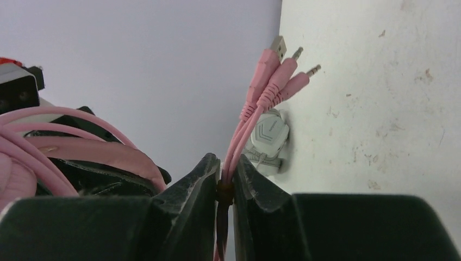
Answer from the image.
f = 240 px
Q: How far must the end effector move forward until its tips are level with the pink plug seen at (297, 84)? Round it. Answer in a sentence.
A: Counting only the direction the gripper points, the pink plug seen at (297, 84) is ahead of the jaw tips by 2 centimeters.
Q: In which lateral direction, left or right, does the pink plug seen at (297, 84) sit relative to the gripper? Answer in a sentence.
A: With the gripper as reference, the pink plug seen at (297, 84) sits to the right.
